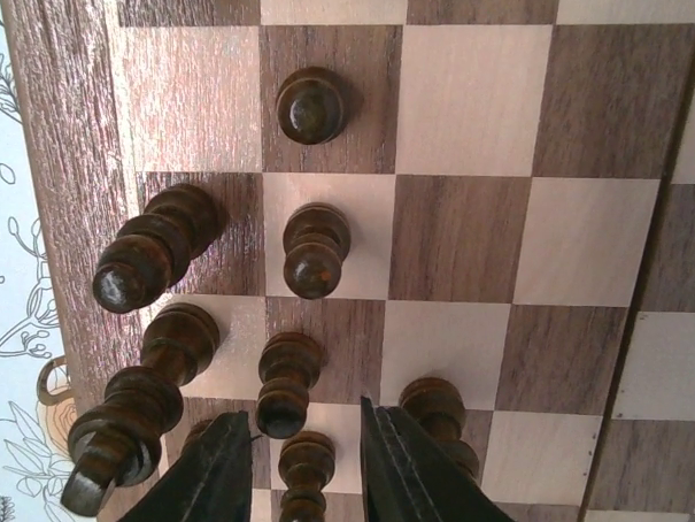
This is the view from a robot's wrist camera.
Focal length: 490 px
What's the distance from my viewpoint to the spot at pixel (147, 67)?
1. 0.104 metres 2. 0.337 metres 3. 0.228 metres 4. 0.154 metres
1
Where along the depth axis is the spot at pixel (672, 35), counting from the camera?
1. 0.103 metres 2. 0.181 metres
1
Camera distance of the spot at pixel (279, 229)?
1. 0.074 metres 2. 0.116 metres
2
Could you work out the distance between the spot at pixel (32, 62) and the spot at pixel (279, 229)?
1. 0.096 metres 2. 0.031 metres 3. 0.066 metres 4. 0.045 metres
3
What is the range offset of the spot at pixel (332, 339) behind the spot at pixel (545, 56), in m?
0.022 metres
